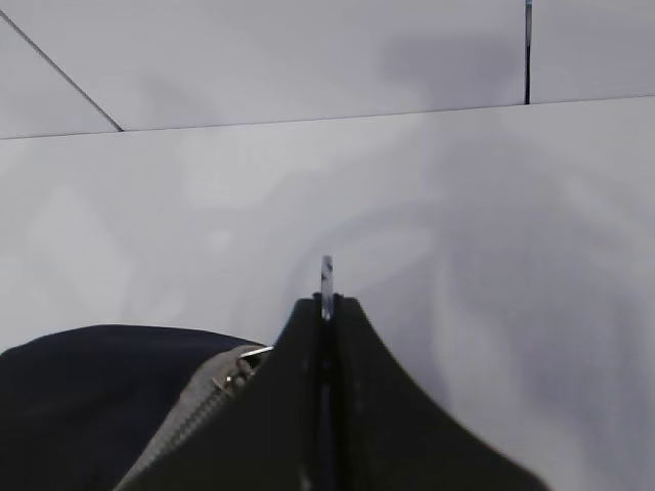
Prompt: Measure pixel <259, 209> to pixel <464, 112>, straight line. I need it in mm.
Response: about 187 mm

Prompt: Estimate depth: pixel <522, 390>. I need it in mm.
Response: about 290 mm

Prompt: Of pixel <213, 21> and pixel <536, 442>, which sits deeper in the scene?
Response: pixel <213, 21>

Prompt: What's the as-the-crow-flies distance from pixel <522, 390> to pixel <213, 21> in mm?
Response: about 335 mm

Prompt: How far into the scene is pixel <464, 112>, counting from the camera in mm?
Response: about 408 mm

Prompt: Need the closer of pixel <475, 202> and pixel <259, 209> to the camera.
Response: pixel <475, 202>

